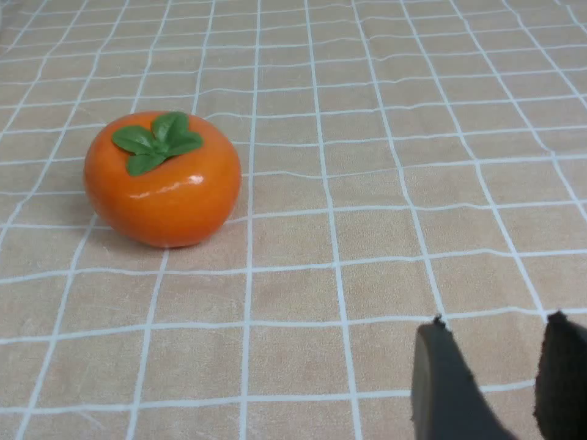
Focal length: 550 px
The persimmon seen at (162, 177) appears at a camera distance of 0.279 meters.
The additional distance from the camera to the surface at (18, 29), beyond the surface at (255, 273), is 0.276 meters.
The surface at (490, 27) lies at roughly 0.498 meters from the camera.
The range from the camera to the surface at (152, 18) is 0.567 meters.
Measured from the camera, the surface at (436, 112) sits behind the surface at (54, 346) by 0.135 meters.
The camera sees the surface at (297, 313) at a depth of 0.275 meters.
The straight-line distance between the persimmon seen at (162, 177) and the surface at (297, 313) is 0.097 meters.
